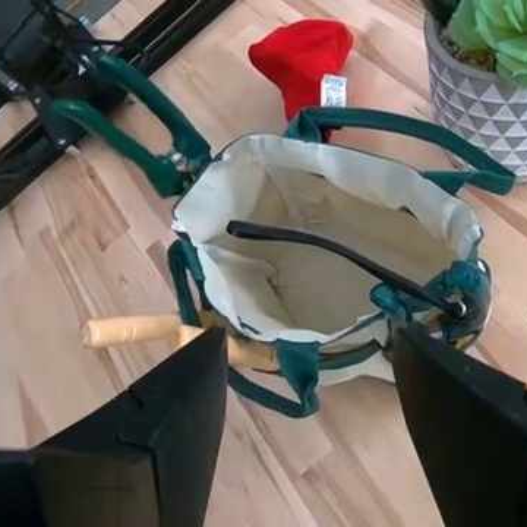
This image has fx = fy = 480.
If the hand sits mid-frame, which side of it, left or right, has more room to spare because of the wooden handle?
right
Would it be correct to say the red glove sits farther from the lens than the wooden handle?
yes
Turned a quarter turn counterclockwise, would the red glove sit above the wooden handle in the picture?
yes
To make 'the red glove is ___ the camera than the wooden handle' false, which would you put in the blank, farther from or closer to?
closer to
